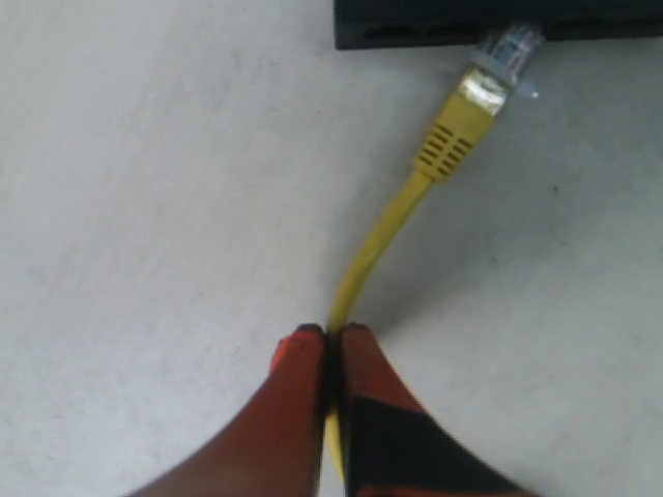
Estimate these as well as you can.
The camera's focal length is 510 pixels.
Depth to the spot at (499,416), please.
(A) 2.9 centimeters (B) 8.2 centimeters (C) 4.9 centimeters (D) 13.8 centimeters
D
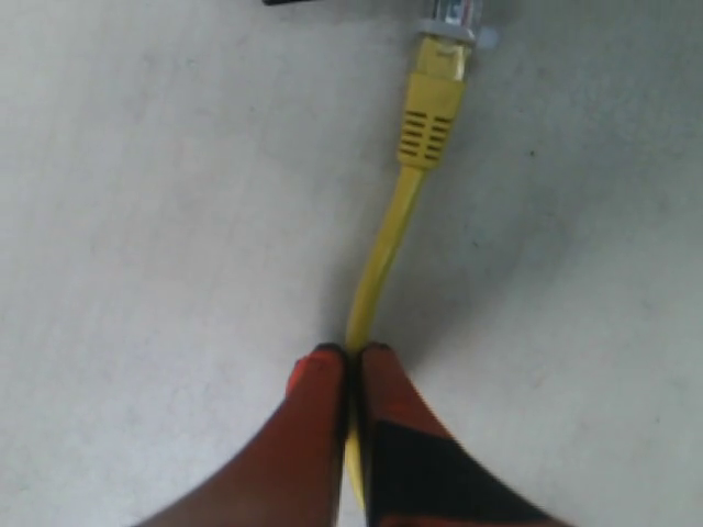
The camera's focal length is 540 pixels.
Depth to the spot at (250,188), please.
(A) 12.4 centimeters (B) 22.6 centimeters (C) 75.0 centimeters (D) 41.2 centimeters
A
